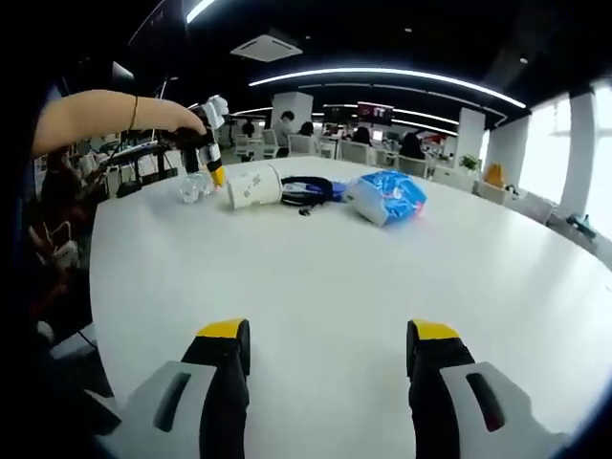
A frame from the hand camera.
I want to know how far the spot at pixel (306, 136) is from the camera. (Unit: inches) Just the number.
132.0
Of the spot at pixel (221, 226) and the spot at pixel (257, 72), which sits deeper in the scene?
spot at pixel (257, 72)
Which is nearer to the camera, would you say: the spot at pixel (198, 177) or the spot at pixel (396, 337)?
spot at pixel (396, 337)
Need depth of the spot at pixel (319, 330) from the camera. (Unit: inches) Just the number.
5.6
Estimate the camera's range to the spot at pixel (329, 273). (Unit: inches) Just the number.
8.2
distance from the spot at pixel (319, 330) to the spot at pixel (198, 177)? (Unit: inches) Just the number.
15.6
